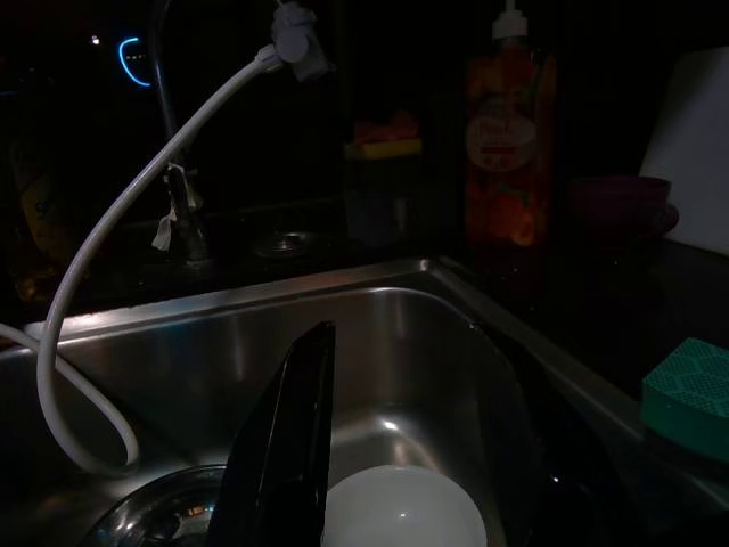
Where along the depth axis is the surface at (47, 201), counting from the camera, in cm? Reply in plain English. The camera is 44.3 cm from the surface at (47, 201).
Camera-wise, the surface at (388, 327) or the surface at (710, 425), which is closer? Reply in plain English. The surface at (710, 425).
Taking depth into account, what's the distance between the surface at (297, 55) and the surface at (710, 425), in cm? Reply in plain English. It's about 35.3 cm.
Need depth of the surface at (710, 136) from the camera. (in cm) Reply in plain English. Looks like 44.4 cm.
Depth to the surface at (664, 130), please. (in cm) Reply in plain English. About 48.3 cm from the camera.
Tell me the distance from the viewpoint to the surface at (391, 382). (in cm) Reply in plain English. The camera is 49.6 cm from the surface at (391, 382).
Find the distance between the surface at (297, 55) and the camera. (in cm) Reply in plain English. I'd estimate 35.9 cm.
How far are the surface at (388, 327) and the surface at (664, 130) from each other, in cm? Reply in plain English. Approximately 36.4 cm.
